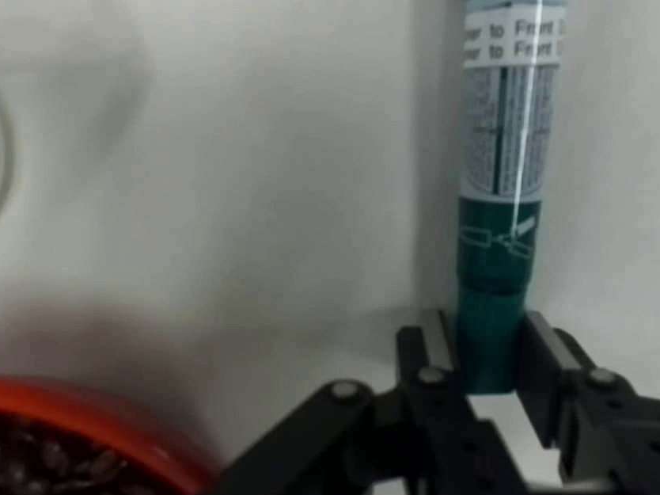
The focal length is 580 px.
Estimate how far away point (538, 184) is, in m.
0.138
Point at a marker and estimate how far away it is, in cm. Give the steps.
Position in the image: (505, 151)
Endpoints: (460, 194), (540, 197)
Size in the image = √((540 - 460)² + (197 - 194)²) = 80 px
Physical size ≈ 1.9 cm
Depth = focal length · physical size / size in the image = 580 · 1.9 / 80 = 13.8 cm
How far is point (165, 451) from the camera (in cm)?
11.4
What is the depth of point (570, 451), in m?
0.131
